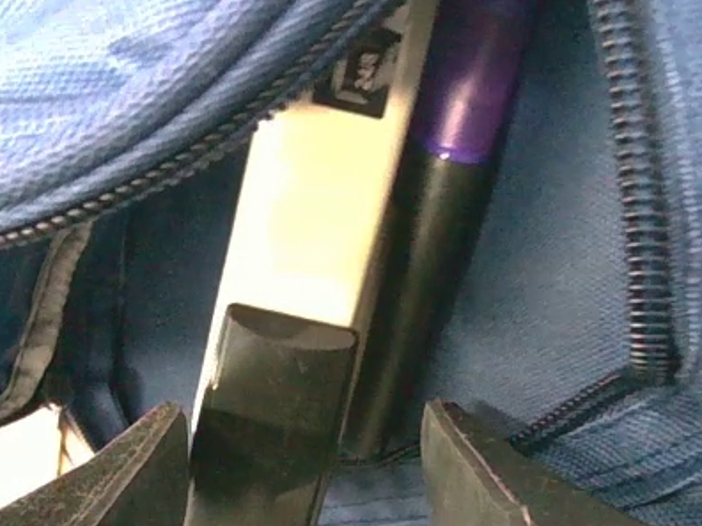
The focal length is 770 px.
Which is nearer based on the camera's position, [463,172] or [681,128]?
[681,128]

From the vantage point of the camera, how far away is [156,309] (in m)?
0.216

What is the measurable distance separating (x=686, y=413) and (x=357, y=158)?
6.0 centimetres

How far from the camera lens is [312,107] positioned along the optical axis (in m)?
0.119

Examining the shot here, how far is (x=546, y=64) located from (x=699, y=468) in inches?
2.60

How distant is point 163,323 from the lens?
0.214 m

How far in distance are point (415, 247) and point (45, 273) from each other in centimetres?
12.2

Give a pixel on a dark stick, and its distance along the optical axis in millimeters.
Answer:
(433,234), 134 millimeters

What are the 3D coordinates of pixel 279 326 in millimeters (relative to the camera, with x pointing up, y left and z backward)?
(-11, 12, -127)

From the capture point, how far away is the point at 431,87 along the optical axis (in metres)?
0.126

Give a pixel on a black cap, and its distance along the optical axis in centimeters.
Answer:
[265,448], 13.0 centimeters

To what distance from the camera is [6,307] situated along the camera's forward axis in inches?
7.58

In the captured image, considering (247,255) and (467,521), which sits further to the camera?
(247,255)

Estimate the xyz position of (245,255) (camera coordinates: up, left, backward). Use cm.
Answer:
(0.1, 1.8, -12.8)

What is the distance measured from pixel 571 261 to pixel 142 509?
0.254ft

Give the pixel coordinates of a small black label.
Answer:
(366, 61)

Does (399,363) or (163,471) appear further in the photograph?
(399,363)

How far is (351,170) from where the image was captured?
0.123 meters

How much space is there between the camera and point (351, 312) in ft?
0.422

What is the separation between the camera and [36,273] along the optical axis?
20.6 centimetres
